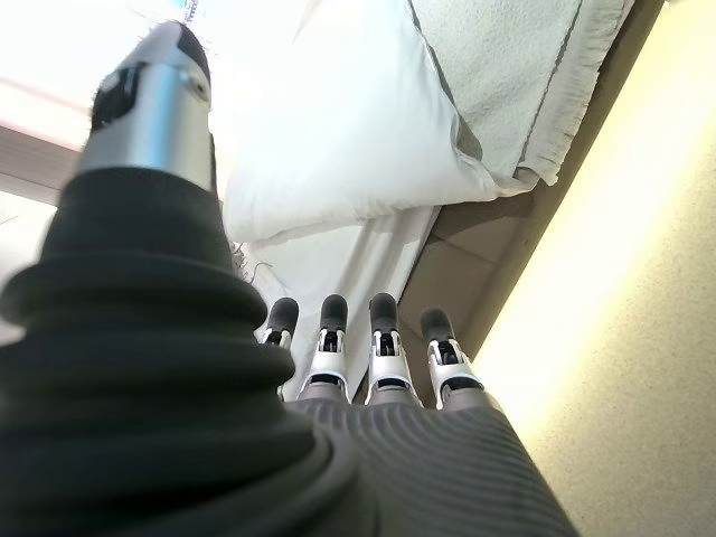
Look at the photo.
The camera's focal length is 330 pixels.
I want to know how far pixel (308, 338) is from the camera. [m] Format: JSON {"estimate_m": 0.808}
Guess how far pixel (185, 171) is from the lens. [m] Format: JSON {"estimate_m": 0.064}
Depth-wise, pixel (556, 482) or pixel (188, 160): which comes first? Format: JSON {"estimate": "pixel (188, 160)"}
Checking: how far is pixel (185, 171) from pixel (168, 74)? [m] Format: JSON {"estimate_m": 0.023}
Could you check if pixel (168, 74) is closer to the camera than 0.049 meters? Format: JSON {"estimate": false}
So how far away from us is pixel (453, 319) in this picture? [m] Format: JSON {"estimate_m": 0.664}
